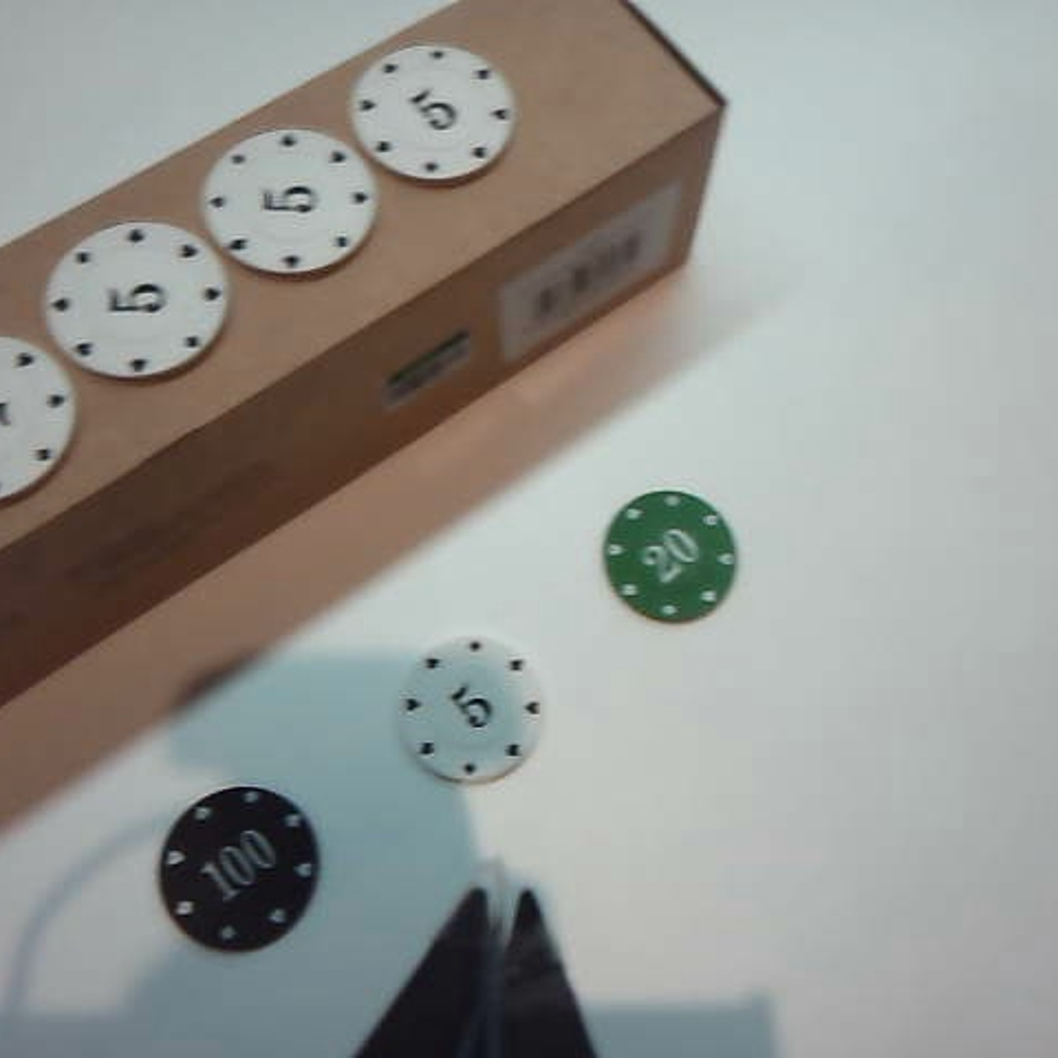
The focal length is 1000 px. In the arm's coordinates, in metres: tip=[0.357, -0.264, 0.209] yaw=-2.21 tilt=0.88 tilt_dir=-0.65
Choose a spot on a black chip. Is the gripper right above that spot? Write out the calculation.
Black chip: pixel (239, 871)
Going straight down, the gripper lands at: (538, 924)
Offset right in the image ≈ -0.076 m
Offset up in the image ≈ 0.011 m
Image right, in the arm's axes = (cos(yaw), sin(yaw)) = (cos(-2.21), sin(-2.21)) = (-0.597, -0.803)
Image up, in the arm's axes = (-sin(yaw), cos(yaw)) = (0.803, -0.597)
Move = offset right × image right + offset up × image up = -0.076 × (-0.597, -0.803) + 0.011 × (0.803, -0.597) = (0.054, 0.054) m
New position = tip + move = (0.357, -0.264) + (0.054, 0.054) = (0.411, -0.210) m
Length of the move = √(0.054² + 0.054²) = 0.076 m
Lined up (within 0.02 m)? 0.076 ≥ 0.02, so no
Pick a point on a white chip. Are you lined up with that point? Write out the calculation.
White chip: pixel (470, 706)
Going straight down, the gripper lands at: (538, 924)
Offset right in the image ≈ -0.021 m
Offset up in the image ≈ 0.054 m
Image right, in the arm's axes = (cos(yaw), sin(yaw)) = (cos(-2.21), sin(-2.21)) = (-0.597, -0.803)
Image up, in the arm's axes = (-sin(yaw), cos(yaw)) = (0.803, -0.597)
Move = offset right × image right + offset up × image up = -0.021 × (-0.597, -0.803) + 0.054 × (0.803, -0.597) = (0.056, -0.015) m
New position = tip + move = (0.357, -0.264) + (0.056, -0.015) = (0.413, -0.279) m
Length of the move = √(0.056² + (-0.015)²) = 0.058 m
Lined up (within 0.02 m)? 0.058 ≥ 0.02, so no
